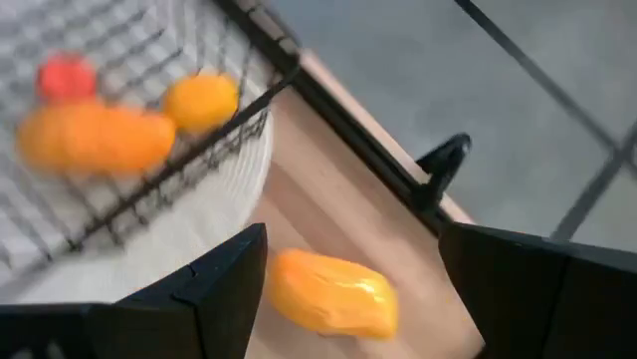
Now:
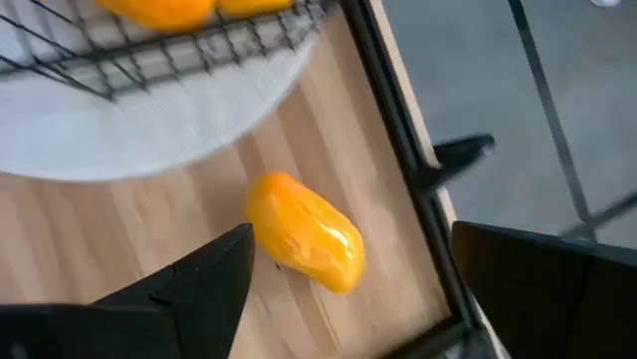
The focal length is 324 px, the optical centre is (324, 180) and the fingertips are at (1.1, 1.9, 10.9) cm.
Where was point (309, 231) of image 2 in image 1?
[331, 295]
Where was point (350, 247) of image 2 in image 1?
[378, 292]
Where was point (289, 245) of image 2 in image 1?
[319, 315]
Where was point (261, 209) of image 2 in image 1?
[283, 294]
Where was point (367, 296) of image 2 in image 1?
[417, 329]
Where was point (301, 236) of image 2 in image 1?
[326, 303]
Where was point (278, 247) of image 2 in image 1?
[310, 321]
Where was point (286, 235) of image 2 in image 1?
[312, 307]
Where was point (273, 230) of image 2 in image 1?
[300, 308]
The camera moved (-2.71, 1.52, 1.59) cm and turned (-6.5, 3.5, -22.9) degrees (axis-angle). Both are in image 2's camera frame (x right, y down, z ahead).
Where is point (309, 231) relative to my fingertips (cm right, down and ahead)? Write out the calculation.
Same point in image 1: (331, 295)
Lens distortion: small
With the camera's turn undone = (331, 295) rotated by (6.5, -3.5, 22.9) degrees = (275, 246)
Parallax in x = 275 − 309 = -34 px
Pixels from centre = 275 − 324 = -49 px
Depth = (focal length × move right − pixels from centre × move ahead) / parallax = (324 × (-2.71) − (-49) × 1.59) / (-34) = (-878.04 − (-77.91)) / (-34) = -800.13 / (-34) = 23.5 cm
Right of the camera = (x − centre x) × depth / focal length = (309 − 324) × 23.5 / 324 = -1.1 cm
Down from the camera = (y − centre y) × depth / focal length = (231 − 180) × 23.5 / 324 = 3.7 cm
From the fingertips = (right, down, depth) − fingertips = (-1.1, 3.7, 23.5) − (1.1, 1.9, 10.9) = (-2.2, 1.8, 12.6) cm
If I closed now, would that point be between the fingertips? no
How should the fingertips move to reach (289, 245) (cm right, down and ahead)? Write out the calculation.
Same point in image 1: (319, 315)
Lens distortion: small
With the camera's turn undone = (319, 315) rotated by (6.5, -3.5, 22.9) degrees = (257, 260)
Parallax in x = 257 − 289 = -32 px
Pixels from centre = 257 − 324 = -67 px
Depth = (focal length × move right − pixels from centre × move ahead) / parallax = (324 × (-2.71) − (-67) × 1.59) / (-32) = (-878.04 − (-106.53)) / (-32) = -771.51 / (-32) = 24.1 cm
Right of the camera = (x − centre x) × depth / focal length = (289 − 324) × 24.1 / 324 = -2.6 cm
Down from the camera = (y − centre y) × depth / focal length = (245 − 180) × 24.1 / 324 = 4.8 cm
From the fingertips = (right, down, depth) − fingertips = (-2.6, 4.8, 24.1) − (1.1, 1.9, 10.9) = (-3.7, 2.9, 13.2) cm
If I closed now, would that point be between the fingertips? no
